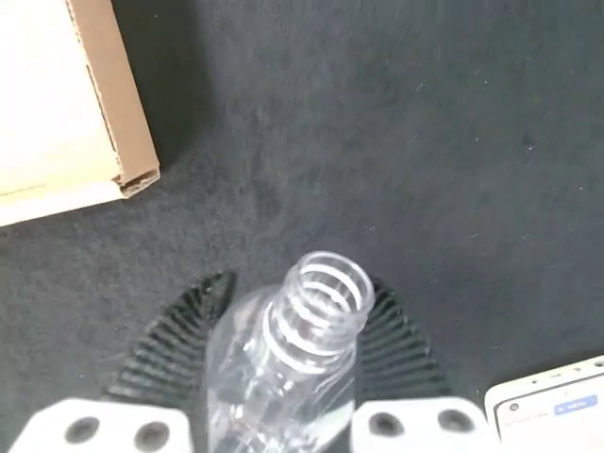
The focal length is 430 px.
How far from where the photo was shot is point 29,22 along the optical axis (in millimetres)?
177

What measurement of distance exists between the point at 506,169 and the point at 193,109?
146mm

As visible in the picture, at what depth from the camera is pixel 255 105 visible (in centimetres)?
19.0

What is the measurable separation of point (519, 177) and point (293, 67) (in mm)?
116

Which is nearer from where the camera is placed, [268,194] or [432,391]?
[432,391]

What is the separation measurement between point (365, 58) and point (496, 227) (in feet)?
0.335

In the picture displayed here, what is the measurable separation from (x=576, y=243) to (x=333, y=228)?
0.394ft

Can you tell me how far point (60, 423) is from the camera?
2.90 inches

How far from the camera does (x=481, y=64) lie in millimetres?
189

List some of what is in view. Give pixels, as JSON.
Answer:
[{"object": "uncapped bottle", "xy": [315, 311]}]

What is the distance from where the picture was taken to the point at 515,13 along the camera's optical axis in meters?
0.185

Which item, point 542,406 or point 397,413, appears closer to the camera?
point 397,413

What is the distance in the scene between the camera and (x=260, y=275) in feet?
0.690

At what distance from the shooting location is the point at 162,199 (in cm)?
19.9

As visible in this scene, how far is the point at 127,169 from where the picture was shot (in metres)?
0.154

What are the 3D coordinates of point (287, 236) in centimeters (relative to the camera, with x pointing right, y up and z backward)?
(-0.5, -0.7, -20.5)

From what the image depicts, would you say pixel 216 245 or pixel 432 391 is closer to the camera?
pixel 432 391

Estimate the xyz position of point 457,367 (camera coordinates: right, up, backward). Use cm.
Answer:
(8.5, -7.8, -22.8)
